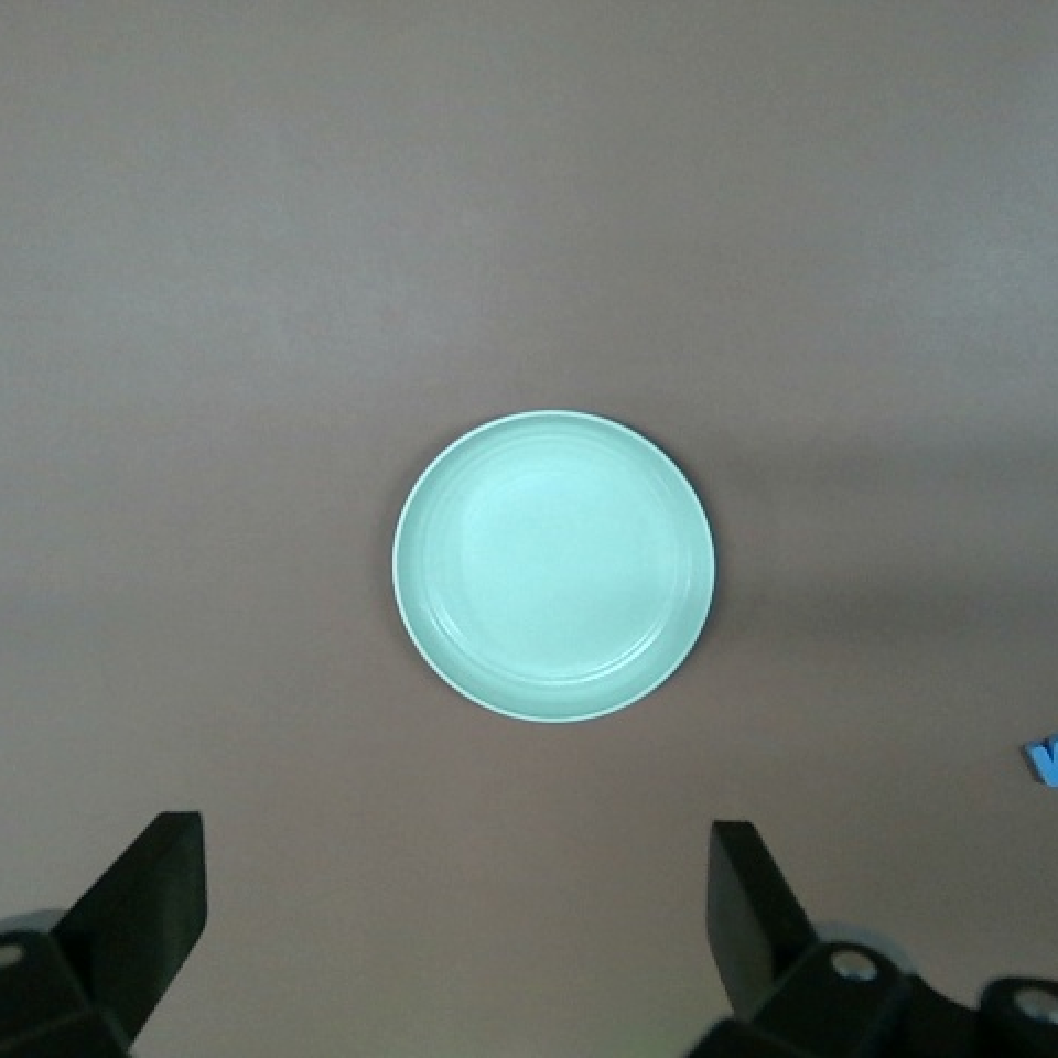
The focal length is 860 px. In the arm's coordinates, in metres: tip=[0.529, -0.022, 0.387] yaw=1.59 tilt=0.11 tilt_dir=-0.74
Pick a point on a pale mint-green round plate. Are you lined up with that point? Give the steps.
Pale mint-green round plate: pixel (554, 541)
Spot straight below the gripper: (544, 531)
Gap right in the picture ≈ 0.006 m
Gap up in the picture ≈ -0.006 m
Picture right, in the arm's axes = (cos(yaw), sin(yaw)) = (cos(1.59), sin(1.59)) = (-0.019, 1.000)
Picture up, in the arm's axes = (-sin(yaw), cos(yaw)) = (-1.000, -0.019)
Move = gap right × picture right + gap up × picture up = 0.006 × (-0.019, 1.000) + (-0.006) × (-1.000, -0.019) = (0.006, 0.006) m
New position = tip + move = (0.529, -0.022) + (0.006, 0.006) = (0.535, -0.016) m
Distance to move = √(0.006² + 0.006²) = 0.008 m
Lined up (within 0.02 m)? 0.008 < 0.02, so yes
